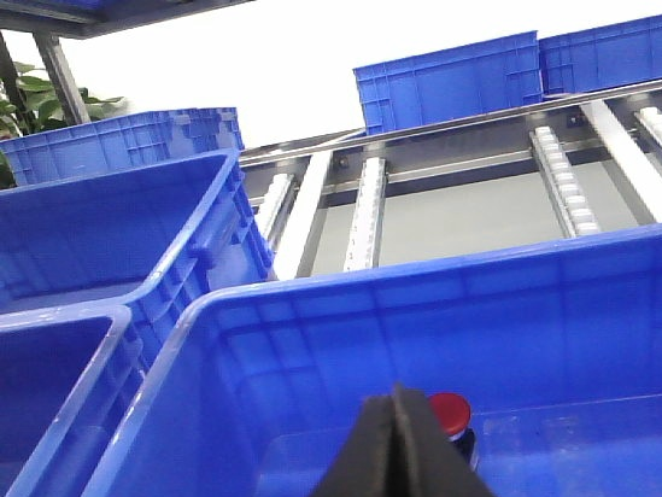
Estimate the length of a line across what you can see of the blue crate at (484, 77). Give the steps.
Physical size ≈ 42.7 cm
Edge pixels: (360, 102), (538, 66)
Size in pixels = sqrt((538 - 360)^2 + (102 - 66)^2) = 182 px
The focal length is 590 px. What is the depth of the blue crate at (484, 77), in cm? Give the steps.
Distance = focal length * physical size / size in pixels = 590 * 42.7 / 182 = 138.4 cm
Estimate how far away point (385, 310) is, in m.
0.461
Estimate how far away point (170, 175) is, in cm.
77.2
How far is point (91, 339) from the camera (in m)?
0.491
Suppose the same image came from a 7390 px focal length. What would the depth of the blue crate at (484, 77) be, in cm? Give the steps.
Distance = focal length * physical size / size in pixels = 7390 * 42.7 / 182 = 1733.8 cm
